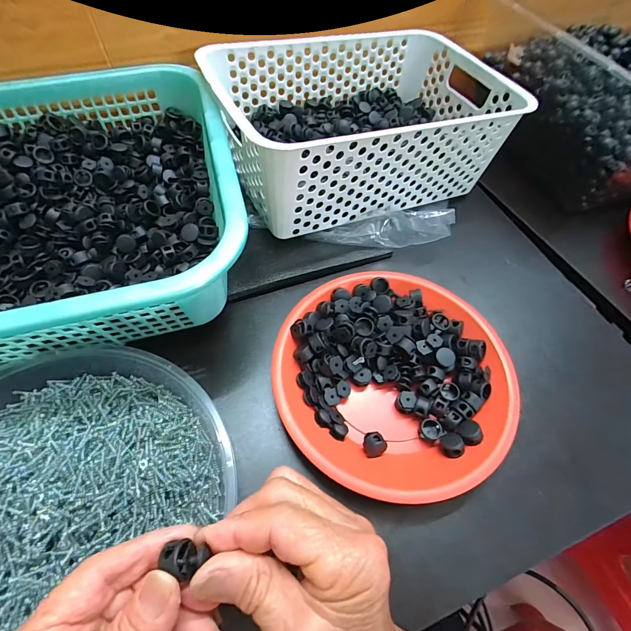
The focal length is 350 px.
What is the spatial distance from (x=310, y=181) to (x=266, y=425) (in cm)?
21.5

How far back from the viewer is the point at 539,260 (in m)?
0.392

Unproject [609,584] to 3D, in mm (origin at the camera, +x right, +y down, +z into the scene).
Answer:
(595, 543, 709)

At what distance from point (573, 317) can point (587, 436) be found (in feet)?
0.397

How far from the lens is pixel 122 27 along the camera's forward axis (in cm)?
36.3

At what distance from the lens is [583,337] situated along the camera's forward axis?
13.28 inches

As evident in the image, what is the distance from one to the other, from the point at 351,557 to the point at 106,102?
1.496 feet

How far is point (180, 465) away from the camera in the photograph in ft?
0.840

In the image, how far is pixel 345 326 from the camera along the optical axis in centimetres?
29.1

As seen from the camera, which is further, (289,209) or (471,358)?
(289,209)

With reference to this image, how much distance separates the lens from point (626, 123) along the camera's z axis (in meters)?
0.379

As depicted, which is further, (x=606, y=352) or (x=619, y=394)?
(x=606, y=352)

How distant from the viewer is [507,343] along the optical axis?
0.331 metres

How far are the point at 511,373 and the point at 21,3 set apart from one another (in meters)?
0.547

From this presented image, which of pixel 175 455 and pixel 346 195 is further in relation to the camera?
pixel 346 195

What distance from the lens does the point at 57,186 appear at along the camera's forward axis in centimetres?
33.6

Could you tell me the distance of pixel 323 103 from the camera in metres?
0.441

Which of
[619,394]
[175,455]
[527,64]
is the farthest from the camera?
[527,64]

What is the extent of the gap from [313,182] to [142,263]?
6.94 inches

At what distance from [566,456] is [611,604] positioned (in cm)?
75.7

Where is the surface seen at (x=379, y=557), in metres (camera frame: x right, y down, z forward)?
(0.028, 0.106, 0.154)

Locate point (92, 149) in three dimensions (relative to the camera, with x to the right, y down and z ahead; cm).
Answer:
(-23.0, -17.0, 36.0)

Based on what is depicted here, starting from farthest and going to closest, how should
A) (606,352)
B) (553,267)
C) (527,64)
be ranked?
(527,64) → (553,267) → (606,352)
